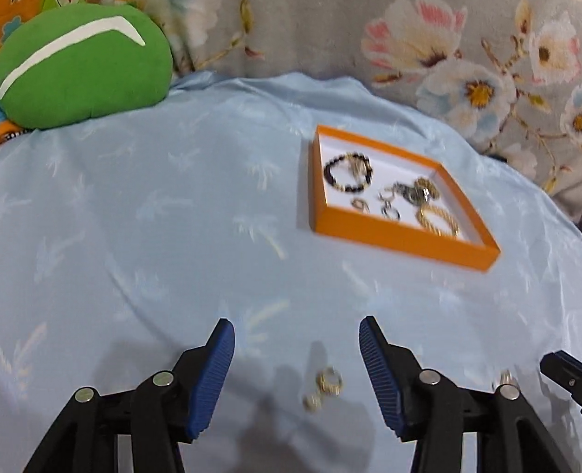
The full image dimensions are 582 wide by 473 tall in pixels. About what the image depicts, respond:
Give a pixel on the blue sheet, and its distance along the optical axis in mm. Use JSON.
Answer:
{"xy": [156, 234], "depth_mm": 201}

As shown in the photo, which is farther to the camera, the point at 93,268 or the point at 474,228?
the point at 474,228

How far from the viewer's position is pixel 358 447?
11.7 centimetres

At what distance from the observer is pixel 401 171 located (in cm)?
40.1

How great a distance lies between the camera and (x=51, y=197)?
0.654 ft

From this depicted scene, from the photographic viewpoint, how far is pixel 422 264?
0.818 ft

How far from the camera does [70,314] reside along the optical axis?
0.133 m

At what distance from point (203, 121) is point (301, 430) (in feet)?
1.209

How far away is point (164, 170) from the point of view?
267 millimetres

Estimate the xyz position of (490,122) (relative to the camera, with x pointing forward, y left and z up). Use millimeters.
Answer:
(481, -436, 257)

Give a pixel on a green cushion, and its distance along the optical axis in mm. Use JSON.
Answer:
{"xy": [82, 67], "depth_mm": 295}

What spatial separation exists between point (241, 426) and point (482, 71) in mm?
644

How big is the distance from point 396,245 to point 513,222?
12.65 inches

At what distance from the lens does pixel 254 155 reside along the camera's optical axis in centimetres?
32.1

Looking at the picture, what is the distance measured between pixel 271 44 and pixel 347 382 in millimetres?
542

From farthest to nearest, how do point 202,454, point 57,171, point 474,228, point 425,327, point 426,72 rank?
point 426,72
point 474,228
point 57,171
point 425,327
point 202,454

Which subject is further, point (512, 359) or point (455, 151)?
point (455, 151)

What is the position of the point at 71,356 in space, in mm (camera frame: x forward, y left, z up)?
(115, 124, -65)

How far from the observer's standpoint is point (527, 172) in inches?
20.81
